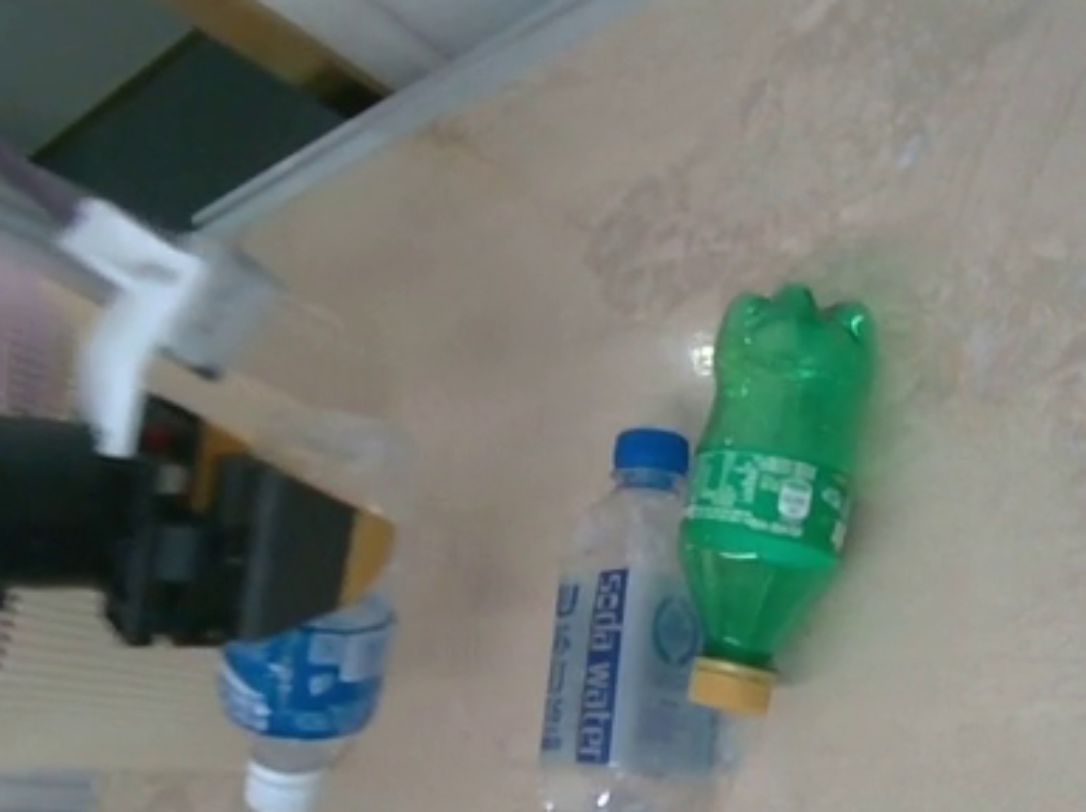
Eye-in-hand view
(1) On a slide of this picture viewed from its printed side, which way from the white cap located at (277, 793) is the green bottle located at (765, 523), right or left?
Solution: right
(2) Suppose the green bottle located at (765, 523) stays put and the white cap located at (277, 793) is blown away from it. Would the white cap located at (277, 793) drift to the right in the photo?
Solution: no
(3) Using top-left origin pixel coordinates, which of the green bottle located at (765, 523) or the yellow cap located at (729, 686) has the minimum vertical coordinate?
Solution: the green bottle
